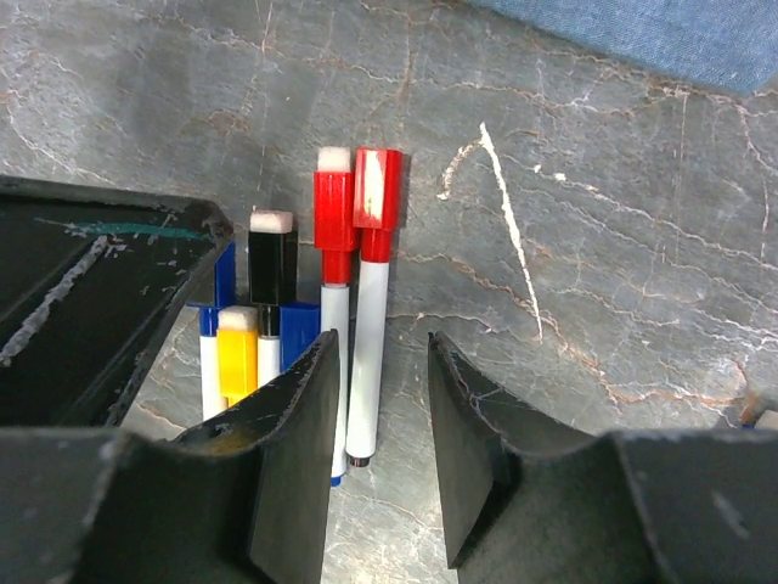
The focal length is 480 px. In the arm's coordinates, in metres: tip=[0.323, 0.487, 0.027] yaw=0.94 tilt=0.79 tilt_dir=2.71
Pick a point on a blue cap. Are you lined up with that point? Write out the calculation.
Blue cap: pixel (300, 316)
Going straight down, the gripper lands at: (385, 344)
Error right in the picture ≈ -0.026 m
Error up in the picture ≈ 0.009 m
Picture right, in the arm's axes = (cos(yaw), sin(yaw)) = (cos(0.94), sin(0.94)) = (0.590, 0.808)
Picture up, in the arm's axes = (-sin(yaw), cos(yaw)) = (-0.808, 0.590)
Move = error right × picture right + error up × picture up = -0.026 × (0.590, 0.808) + 0.009 × (-0.808, 0.590) = (-0.023, -0.016) m
Goal = tip + move = (0.323, 0.487) + (-0.023, -0.016) = (0.300, 0.471) m
Distance to move = √((-0.023)² + (-0.016)²) = 0.028 m
Lined up (within 0.02 m)? 0.028 ≥ 0.02, so no
